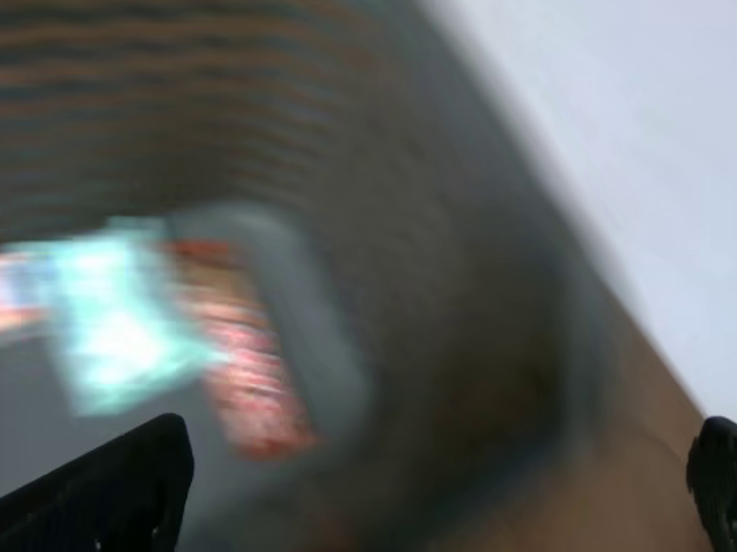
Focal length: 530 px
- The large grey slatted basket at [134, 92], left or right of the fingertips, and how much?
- Left by 18.3 cm
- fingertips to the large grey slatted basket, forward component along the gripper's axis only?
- 25.6 cm
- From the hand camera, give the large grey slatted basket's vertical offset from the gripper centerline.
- Up by 2.6 cm
